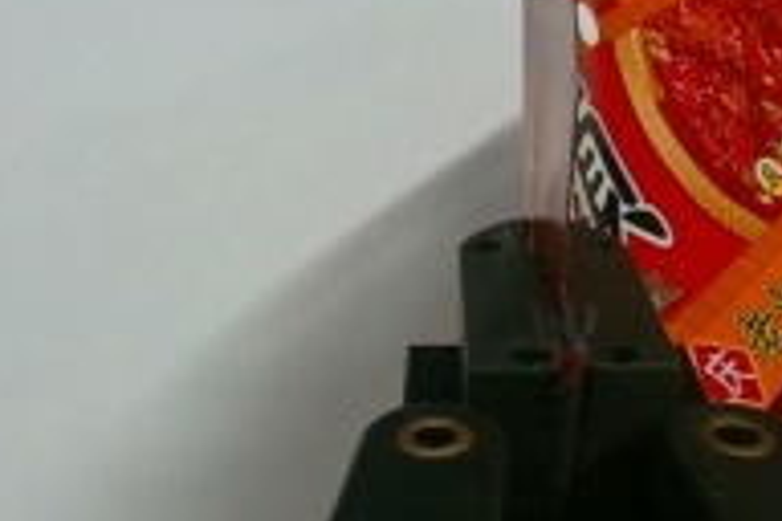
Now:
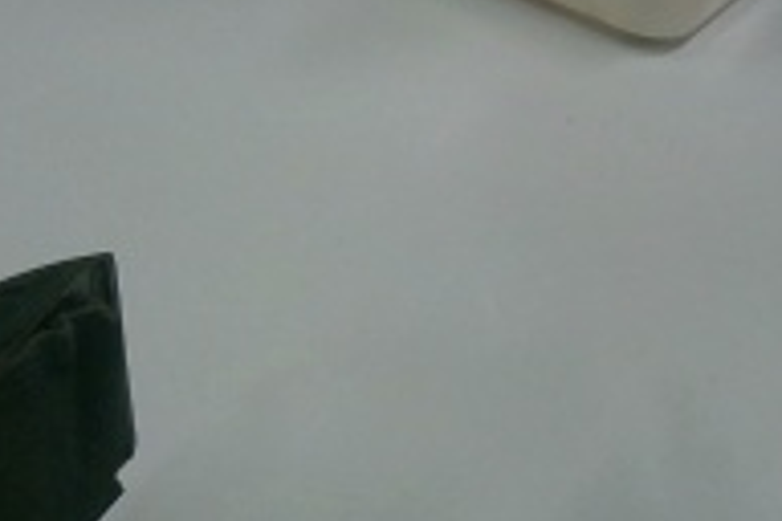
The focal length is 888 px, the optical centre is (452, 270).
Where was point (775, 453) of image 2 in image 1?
out of view
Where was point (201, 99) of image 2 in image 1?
hidden
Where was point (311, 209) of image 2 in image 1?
hidden
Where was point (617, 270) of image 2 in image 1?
out of view
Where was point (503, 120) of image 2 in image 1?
out of view
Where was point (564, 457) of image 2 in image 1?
out of view
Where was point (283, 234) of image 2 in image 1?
out of view
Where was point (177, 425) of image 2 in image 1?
out of view
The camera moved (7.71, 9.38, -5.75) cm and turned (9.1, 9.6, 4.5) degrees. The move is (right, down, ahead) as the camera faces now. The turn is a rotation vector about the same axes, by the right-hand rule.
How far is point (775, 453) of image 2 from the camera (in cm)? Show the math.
Same point in image 1: out of view, so can't triangulate
Estimated depth ≈ 21.3 cm
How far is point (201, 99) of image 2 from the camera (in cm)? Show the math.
Same point in image 1: hidden, so can't triangulate
Estimated depth ≈ 29.2 cm
